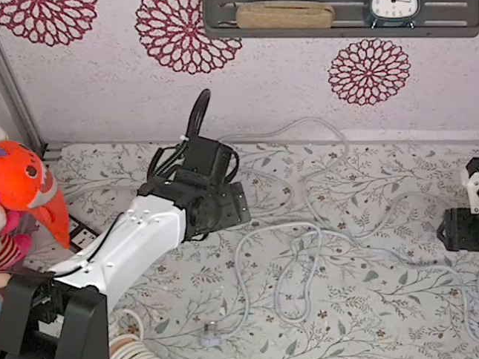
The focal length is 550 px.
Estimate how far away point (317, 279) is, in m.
1.023
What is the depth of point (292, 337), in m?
0.951
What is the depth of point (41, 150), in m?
1.261
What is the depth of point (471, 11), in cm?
95.2
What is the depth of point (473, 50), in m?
1.112
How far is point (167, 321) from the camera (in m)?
0.966
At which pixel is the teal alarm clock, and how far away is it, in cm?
(387, 4), 91.6 cm
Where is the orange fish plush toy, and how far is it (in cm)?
(18, 179), 90.6 cm
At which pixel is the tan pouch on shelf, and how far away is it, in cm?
(250, 14), 89.6 cm
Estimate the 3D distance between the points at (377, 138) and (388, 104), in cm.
9.4
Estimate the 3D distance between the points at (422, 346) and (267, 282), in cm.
29.2
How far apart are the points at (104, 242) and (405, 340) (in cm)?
58.5
